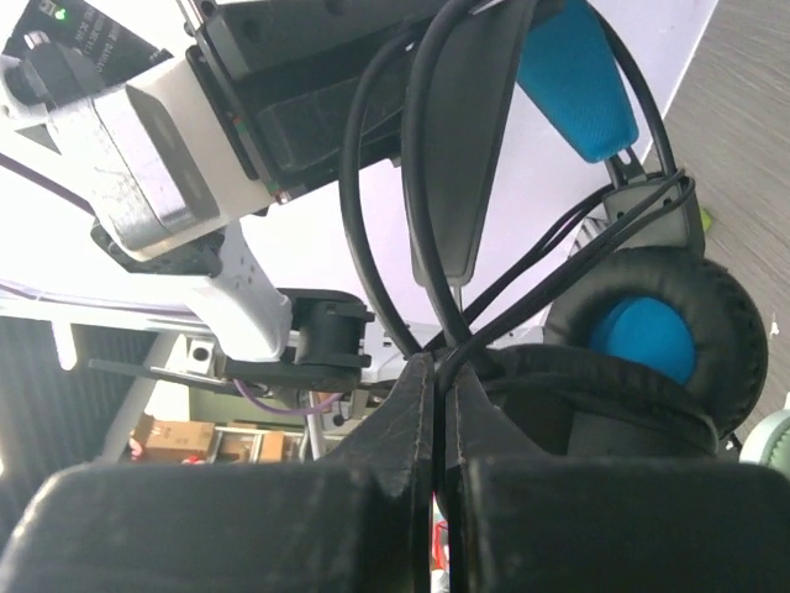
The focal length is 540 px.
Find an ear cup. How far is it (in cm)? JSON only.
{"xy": [614, 388], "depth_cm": 20.2}
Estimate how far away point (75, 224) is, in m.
0.741
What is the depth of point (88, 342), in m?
3.295
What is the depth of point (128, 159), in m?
0.150
